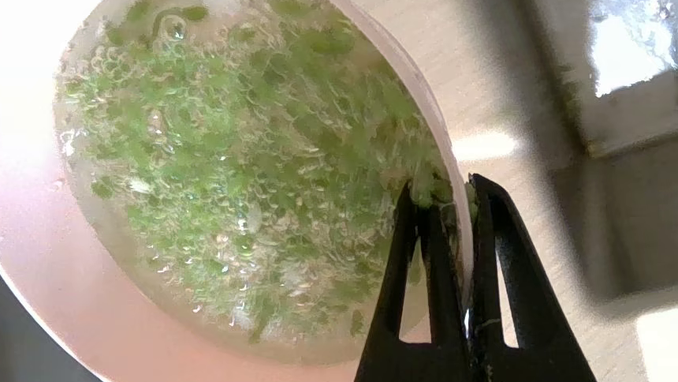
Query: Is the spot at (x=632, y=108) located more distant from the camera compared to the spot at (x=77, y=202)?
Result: yes
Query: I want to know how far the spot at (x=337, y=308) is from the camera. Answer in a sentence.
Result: The spot at (x=337, y=308) sits about 15.6 cm away.
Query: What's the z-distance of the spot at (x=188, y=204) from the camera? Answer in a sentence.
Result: I'd estimate 16.9 cm.
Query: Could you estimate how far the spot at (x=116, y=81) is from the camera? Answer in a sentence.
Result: That's 16.3 cm.
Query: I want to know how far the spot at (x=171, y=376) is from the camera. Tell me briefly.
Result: Roughly 17.7 cm from the viewpoint.
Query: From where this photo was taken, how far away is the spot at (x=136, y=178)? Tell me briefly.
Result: Around 17.4 cm.
